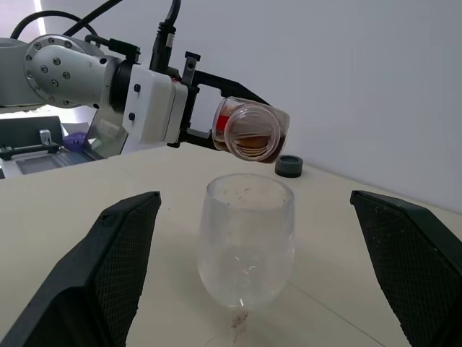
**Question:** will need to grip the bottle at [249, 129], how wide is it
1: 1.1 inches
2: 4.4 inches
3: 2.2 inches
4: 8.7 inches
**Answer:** 3: 2.2 inches

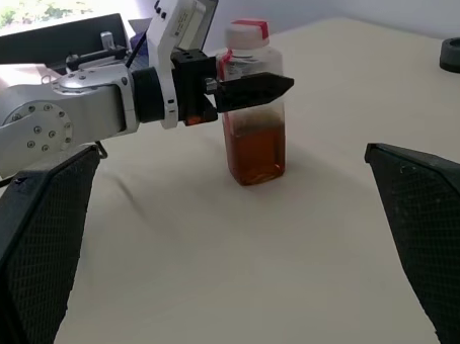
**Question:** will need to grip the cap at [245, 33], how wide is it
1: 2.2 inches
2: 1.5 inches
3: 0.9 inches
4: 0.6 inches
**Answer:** 2: 1.5 inches

